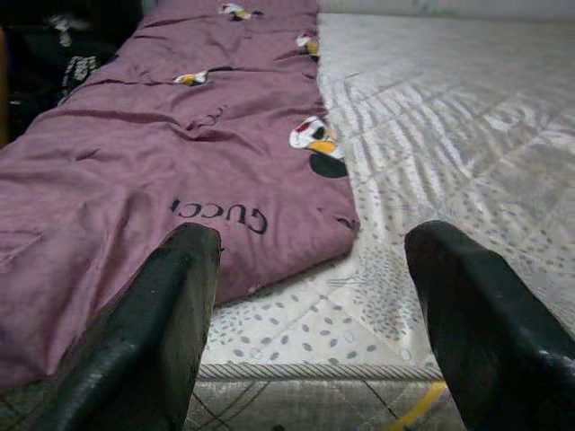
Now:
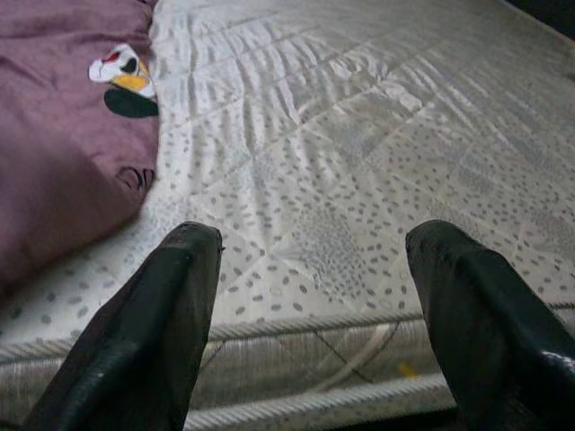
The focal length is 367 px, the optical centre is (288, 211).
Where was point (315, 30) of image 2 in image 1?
[462, 87]
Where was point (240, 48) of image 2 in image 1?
[396, 109]
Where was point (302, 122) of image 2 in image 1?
[474, 176]
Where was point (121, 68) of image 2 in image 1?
[312, 136]
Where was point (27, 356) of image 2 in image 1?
[303, 374]
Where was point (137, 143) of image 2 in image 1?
[342, 199]
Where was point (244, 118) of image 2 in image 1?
[419, 175]
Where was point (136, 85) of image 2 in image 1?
[326, 149]
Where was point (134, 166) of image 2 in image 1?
[346, 219]
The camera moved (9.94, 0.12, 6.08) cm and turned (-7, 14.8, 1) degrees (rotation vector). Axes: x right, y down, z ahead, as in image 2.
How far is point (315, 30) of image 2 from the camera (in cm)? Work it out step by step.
Same point in image 1: (462, 87)
Lens distortion: small
With the camera's turn undone = (462, 87) rotated by (7, -14.8, -1) degrees = (359, 45)
Shift in x = 359 - 315 = 44 px
Pixels from centre = 359 - 288 = 71 px
Depth = (focal length × move right - pixels from centre × move ahead) / shift = (367 × 9.94 - 71 × 6.08) / 44 = (3647.98 - 431.68) / 44 = 3216.3 / 44 = 73.1 cm
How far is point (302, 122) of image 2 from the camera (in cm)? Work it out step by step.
Same point in image 1: (474, 176)
Lens distortion: small
With the camera's turn undone = (474, 176) rotated by (7, -14.8, -1) degrees = (368, 133)
Shift in x = 368 - 302 = 66 px
Pixels from centre = 368 - 288 = 80 px
Depth = (focal length × move right - pixels from centre × move ahead) / shift = (367 × 9.94 - 80 × 6.08) / 66 = (3647.98 - 486.4) / 66 = 3161.58 / 66 = 47.9 cm
